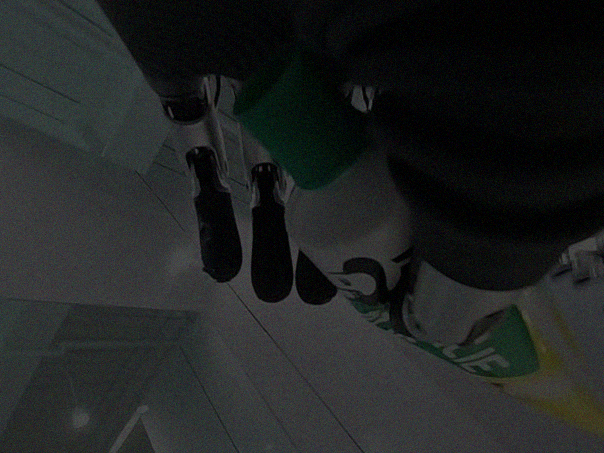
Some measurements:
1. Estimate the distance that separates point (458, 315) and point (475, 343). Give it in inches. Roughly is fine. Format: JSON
{"answer_in": 1}
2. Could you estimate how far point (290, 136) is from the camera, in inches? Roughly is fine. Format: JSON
{"answer_in": 3}
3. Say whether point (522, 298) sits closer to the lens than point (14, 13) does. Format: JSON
{"answer": true}
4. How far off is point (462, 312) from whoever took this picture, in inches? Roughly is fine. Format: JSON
{"answer_in": 3}
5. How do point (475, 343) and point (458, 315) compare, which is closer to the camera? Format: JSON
{"answer": "point (458, 315)"}
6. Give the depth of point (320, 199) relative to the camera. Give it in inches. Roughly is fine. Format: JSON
{"answer_in": 3}
